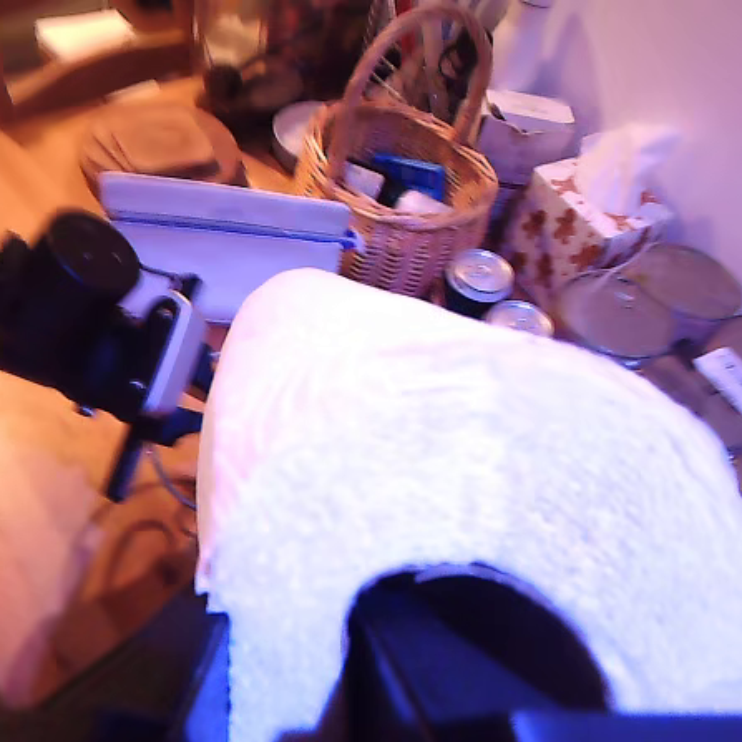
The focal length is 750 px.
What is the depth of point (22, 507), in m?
0.613
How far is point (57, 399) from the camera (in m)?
0.681
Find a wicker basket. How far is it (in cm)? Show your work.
Location: (407, 253)
Edges: (314, 118), (490, 167)
Span in pixels = √((490 − 314)² + (167 − 118)²) = 183 px
Actual span ≈ 18.8 cm
Distance = focal length × actual span ÷ span in pixels = 750 × 18.8 ÷ 183 = 77.0 cm
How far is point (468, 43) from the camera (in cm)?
79.9
